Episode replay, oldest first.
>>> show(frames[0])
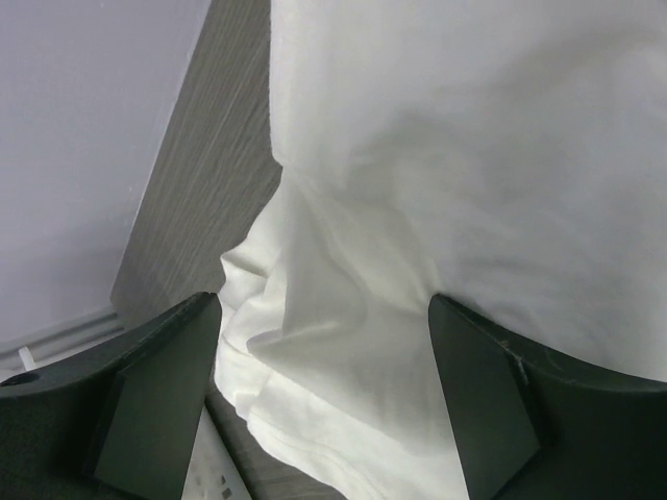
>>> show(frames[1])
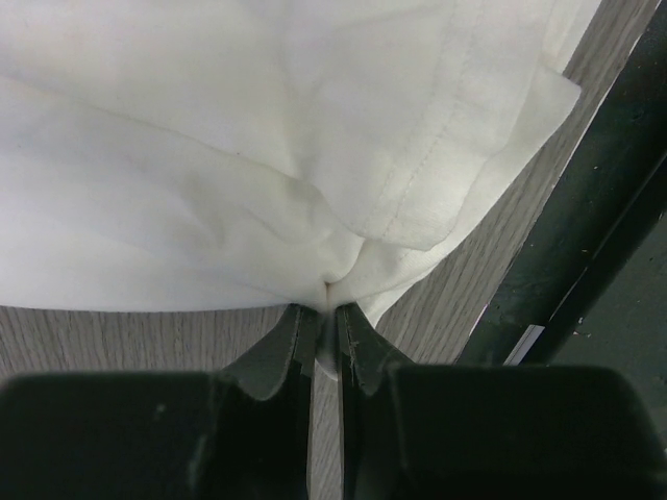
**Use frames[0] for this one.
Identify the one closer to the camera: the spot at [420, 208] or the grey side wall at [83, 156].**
The spot at [420, 208]

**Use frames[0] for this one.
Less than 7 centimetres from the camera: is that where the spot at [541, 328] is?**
No

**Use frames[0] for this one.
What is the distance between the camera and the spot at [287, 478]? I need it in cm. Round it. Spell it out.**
Twenty-nine centimetres

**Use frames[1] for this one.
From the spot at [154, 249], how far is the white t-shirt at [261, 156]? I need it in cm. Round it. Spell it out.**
Five centimetres

